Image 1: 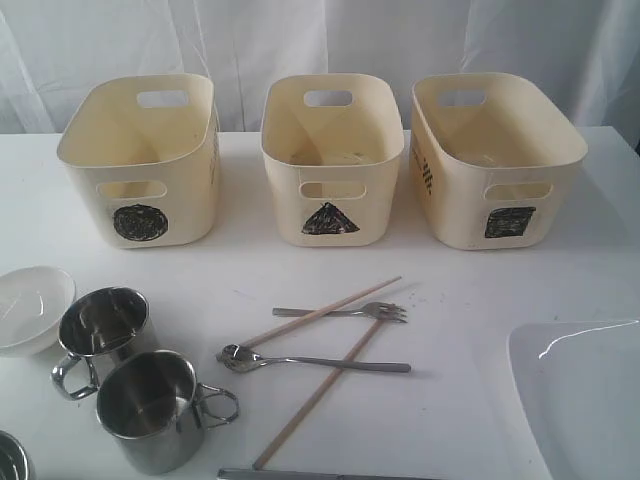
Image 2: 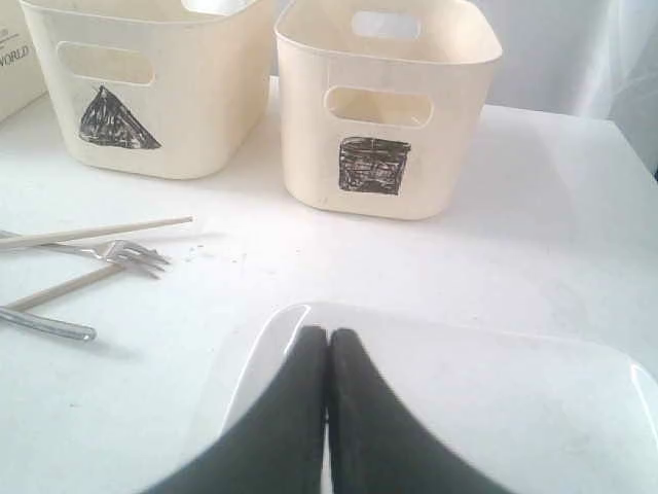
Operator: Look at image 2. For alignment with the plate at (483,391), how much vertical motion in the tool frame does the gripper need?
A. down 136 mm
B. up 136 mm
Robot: A.
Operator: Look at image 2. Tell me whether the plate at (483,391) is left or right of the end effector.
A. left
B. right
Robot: B.
